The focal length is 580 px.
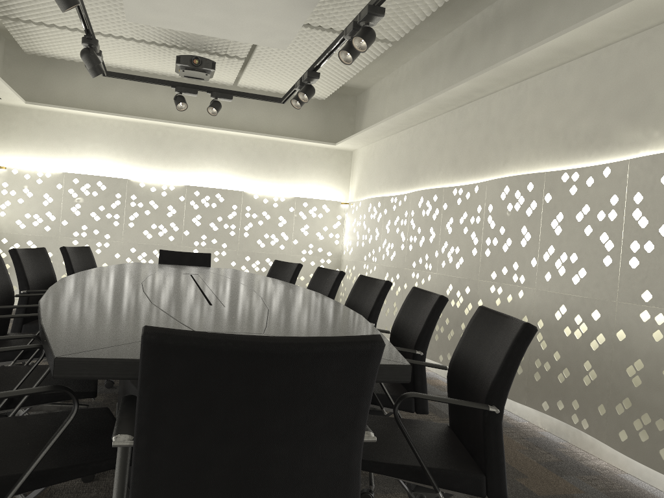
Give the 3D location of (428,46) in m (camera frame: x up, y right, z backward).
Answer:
(1.74, 0.83, -4.93)

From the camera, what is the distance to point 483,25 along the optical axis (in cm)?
409

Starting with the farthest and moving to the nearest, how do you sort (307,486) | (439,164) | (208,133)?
1. (208,133)
2. (439,164)
3. (307,486)

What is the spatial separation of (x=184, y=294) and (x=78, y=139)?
4.28 m

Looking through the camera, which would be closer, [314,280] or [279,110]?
[314,280]

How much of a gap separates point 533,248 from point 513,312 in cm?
41

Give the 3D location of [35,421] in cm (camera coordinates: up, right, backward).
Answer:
(-45, -77, -150)

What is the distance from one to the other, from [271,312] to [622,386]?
64.6 inches

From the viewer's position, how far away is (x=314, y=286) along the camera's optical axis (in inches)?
148

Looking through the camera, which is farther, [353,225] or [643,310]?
[353,225]

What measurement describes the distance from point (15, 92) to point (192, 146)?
174 centimetres

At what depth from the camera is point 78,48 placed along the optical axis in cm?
523

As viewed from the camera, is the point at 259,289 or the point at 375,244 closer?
the point at 259,289

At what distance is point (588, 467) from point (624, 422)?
271 mm

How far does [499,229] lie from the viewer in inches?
141

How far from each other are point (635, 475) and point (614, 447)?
142 mm

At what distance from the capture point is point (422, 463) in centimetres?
139

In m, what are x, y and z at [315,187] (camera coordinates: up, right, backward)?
(0.72, -0.19, -6.65)

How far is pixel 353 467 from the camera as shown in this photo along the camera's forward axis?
1.07 m

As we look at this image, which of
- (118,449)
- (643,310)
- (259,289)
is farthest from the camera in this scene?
(259,289)

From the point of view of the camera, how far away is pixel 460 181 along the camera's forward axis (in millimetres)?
4234

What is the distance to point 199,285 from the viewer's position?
2822mm

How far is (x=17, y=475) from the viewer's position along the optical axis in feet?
3.92
